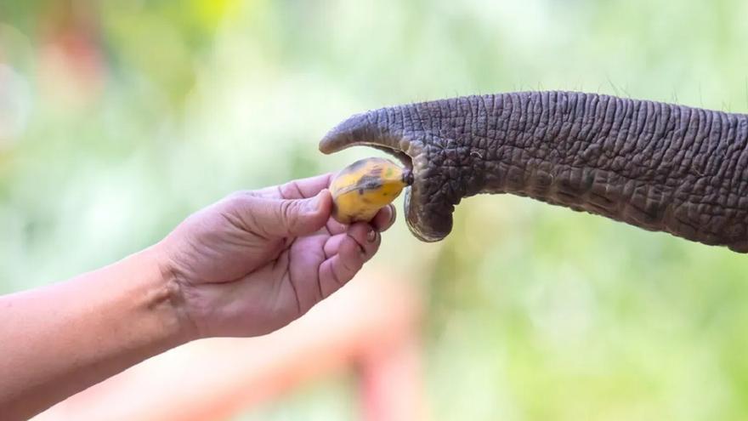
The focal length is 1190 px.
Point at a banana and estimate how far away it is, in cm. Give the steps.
Pixel: (366, 189)
Edges: (332, 208), (408, 169)
Size in the image = sqrt((408 - 332)**2 + (208 - 169)**2) = 85 px
Real size ~ 5.5 cm
Depth = focal length * real size / size in the image = 1190 * 5.5 / 85 = 77.0 cm
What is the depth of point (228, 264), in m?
0.859
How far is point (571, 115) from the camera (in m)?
0.748
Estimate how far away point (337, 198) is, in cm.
78.3
